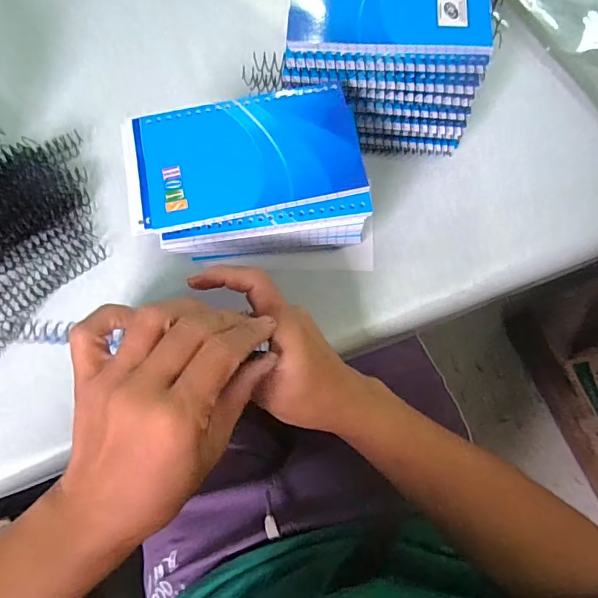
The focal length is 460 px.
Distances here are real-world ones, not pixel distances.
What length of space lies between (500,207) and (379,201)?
9.4 cm

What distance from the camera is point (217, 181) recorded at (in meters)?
0.28

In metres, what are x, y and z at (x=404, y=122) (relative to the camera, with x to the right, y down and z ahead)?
(0.077, -0.128, 0.327)

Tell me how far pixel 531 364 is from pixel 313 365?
97.0 cm

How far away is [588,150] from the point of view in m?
0.36

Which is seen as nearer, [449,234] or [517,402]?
[449,234]

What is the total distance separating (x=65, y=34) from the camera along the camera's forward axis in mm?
420

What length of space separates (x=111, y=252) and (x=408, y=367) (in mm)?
323

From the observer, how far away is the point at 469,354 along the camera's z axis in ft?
3.69

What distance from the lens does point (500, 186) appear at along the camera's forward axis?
14.12 inches

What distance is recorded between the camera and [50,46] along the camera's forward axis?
41.6 centimetres

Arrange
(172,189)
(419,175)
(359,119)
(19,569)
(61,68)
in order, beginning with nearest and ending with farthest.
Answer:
1. (19,569)
2. (172,189)
3. (359,119)
4. (419,175)
5. (61,68)

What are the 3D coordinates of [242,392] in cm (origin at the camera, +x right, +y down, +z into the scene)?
(-3.0, 4.9, 24.5)

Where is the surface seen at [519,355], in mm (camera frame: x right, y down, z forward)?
(527, 135, 1093)

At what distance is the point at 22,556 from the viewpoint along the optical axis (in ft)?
0.72

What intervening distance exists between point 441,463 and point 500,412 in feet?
3.01

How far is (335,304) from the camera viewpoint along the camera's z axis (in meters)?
0.34

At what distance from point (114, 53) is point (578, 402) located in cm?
100.8

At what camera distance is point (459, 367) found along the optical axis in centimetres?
113.7

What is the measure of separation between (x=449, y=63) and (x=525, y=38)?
15.8cm

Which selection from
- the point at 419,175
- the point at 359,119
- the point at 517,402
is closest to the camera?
the point at 359,119

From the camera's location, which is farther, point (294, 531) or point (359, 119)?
point (294, 531)

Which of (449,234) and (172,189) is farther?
(449,234)
